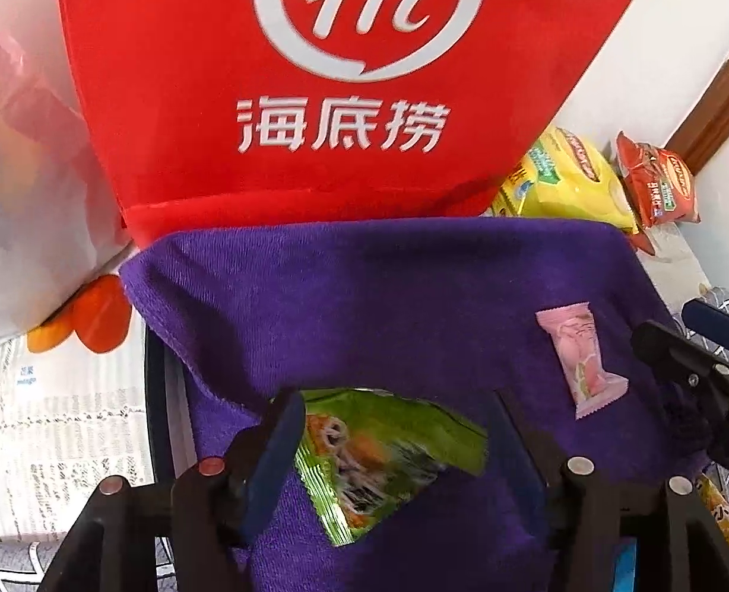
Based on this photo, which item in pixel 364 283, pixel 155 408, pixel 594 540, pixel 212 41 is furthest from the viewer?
pixel 364 283

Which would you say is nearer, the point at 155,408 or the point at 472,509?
the point at 155,408

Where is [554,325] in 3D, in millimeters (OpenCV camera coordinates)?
(118, 19, 205)

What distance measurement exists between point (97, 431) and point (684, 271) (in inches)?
22.26

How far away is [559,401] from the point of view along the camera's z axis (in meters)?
0.19

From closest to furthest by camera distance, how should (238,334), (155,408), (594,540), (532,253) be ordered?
(594,540) → (155,408) → (238,334) → (532,253)

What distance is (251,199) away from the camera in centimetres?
17.3

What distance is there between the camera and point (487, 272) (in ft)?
0.74

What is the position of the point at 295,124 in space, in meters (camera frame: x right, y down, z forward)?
(-0.031, -0.074, 0.143)

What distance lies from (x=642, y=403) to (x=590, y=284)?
0.10m

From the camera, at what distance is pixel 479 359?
0.652ft

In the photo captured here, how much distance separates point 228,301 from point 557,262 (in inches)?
8.65

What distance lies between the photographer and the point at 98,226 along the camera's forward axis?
0.548 feet

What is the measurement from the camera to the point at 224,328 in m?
0.17

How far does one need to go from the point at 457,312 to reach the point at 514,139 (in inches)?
4.19

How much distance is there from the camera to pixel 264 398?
0.17 meters

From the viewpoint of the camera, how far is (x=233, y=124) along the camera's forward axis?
0.443 feet

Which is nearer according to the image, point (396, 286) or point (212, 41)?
point (212, 41)

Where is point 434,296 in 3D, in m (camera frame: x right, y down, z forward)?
(0.041, 0.000, 0.213)

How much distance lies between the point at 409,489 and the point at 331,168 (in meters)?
0.15

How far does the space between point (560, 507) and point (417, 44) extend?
0.523 ft

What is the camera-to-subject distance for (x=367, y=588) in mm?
127
